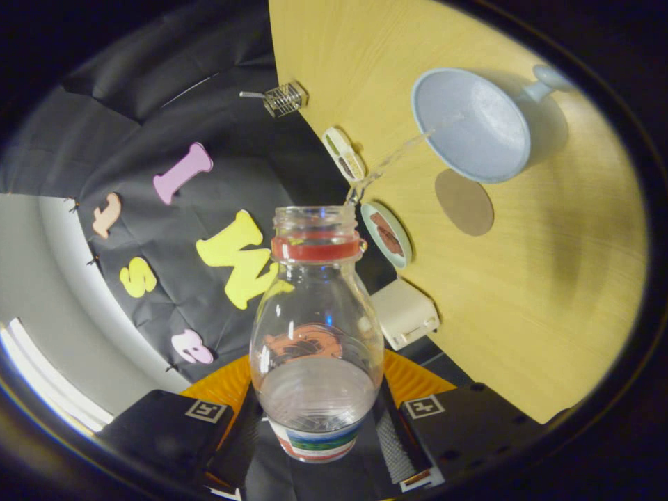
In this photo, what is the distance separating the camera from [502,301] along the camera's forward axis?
0.813ft

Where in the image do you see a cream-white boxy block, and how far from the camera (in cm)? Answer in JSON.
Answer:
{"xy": [406, 314], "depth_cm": 52.7}

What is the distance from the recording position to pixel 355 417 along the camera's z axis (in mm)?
78

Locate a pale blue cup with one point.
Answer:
(471, 126)

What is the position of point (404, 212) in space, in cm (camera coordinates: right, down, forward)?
(14.8, -9.1, 45.5)

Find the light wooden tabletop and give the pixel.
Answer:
[559, 277]

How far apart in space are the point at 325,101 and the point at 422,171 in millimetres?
303

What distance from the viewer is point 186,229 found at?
2.480 feet

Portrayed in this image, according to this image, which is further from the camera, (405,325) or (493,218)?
(405,325)

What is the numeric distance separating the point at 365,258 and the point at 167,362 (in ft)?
4.340

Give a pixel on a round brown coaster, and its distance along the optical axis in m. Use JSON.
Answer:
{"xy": [464, 203], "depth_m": 0.242}

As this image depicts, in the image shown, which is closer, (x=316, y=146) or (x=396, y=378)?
(x=396, y=378)

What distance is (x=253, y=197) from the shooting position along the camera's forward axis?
0.732m

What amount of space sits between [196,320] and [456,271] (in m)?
1.028

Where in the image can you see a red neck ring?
(316, 250)

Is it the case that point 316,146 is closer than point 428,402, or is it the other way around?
point 428,402

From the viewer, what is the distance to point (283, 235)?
0.086 m

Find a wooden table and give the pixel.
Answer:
[530,292]

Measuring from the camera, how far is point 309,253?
0.082 metres

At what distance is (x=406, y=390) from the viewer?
80 millimetres

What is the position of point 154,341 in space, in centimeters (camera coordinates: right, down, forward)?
(-99.6, 57.9, 88.3)

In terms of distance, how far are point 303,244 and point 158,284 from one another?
3.575ft

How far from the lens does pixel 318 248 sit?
8.2 cm
